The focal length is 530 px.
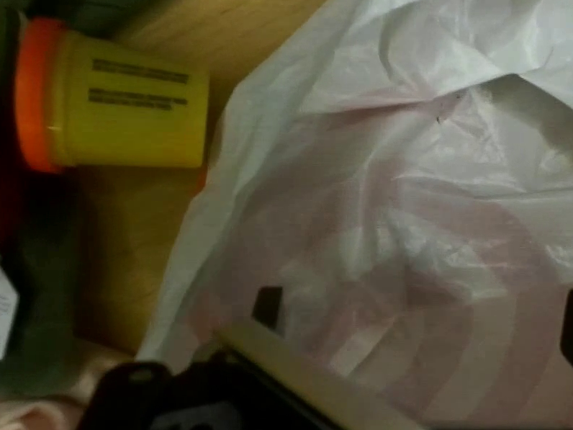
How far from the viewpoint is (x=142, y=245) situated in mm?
229

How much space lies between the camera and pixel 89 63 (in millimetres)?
175

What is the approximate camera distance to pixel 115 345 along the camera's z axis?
9.40 inches

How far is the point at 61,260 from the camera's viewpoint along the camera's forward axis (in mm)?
210

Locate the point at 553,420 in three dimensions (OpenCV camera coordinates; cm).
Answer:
(12.8, 9.9, 24.1)

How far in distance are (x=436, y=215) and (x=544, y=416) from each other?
4.55 inches

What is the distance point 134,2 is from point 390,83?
99mm

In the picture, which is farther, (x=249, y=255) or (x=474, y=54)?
(x=249, y=255)

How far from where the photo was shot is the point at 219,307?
23.0cm

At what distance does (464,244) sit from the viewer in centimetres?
22.2

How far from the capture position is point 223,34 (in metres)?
0.209

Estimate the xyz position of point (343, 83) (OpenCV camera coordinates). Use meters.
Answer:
(0.019, -0.044, 0.178)

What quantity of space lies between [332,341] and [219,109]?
0.109m

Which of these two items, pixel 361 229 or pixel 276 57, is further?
pixel 361 229

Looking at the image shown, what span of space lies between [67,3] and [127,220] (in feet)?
0.274

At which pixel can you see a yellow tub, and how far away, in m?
[129, 107], 0.177 m

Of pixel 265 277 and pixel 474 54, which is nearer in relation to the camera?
pixel 474 54

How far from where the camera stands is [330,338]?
0.227 metres
